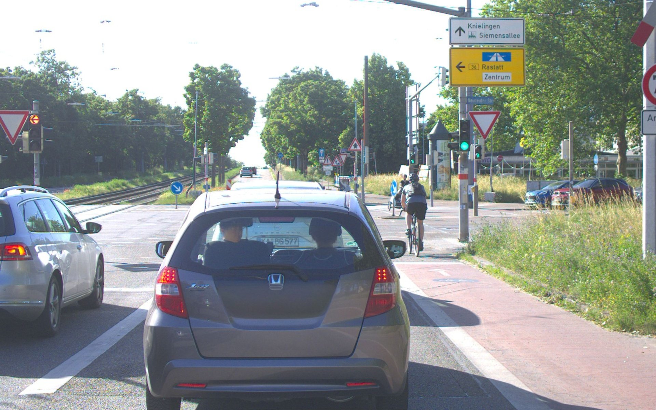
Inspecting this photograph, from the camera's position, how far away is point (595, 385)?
359 inches

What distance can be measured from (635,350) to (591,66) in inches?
2695

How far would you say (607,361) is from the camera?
10.5 metres

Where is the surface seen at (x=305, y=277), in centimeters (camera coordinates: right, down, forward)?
(-14, 55, 839)

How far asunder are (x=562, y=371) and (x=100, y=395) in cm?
388

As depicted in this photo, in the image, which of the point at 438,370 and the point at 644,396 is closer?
the point at 644,396

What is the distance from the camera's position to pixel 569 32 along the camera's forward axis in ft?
255

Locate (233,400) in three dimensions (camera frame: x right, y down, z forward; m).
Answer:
(-0.54, 1.15, 6.79)

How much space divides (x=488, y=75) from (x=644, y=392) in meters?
21.4

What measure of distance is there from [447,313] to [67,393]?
656 centimetres

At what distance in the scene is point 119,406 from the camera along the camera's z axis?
8106mm

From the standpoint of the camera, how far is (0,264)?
1085 centimetres

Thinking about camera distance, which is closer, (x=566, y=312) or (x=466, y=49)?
(x=566, y=312)

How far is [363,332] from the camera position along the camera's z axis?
690 centimetres

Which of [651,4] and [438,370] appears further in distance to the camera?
[651,4]

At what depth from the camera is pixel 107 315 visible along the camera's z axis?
1385 centimetres

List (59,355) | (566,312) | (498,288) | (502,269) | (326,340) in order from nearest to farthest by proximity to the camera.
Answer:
(326,340)
(59,355)
(566,312)
(498,288)
(502,269)

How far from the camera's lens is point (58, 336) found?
1164 centimetres

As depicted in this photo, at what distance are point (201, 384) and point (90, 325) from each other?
6.23 m

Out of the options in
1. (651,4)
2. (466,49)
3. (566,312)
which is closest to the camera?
(566,312)

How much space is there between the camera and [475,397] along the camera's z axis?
860 centimetres

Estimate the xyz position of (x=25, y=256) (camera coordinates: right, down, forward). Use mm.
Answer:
(-2818, 514, 10965)

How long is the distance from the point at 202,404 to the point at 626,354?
5.33 m
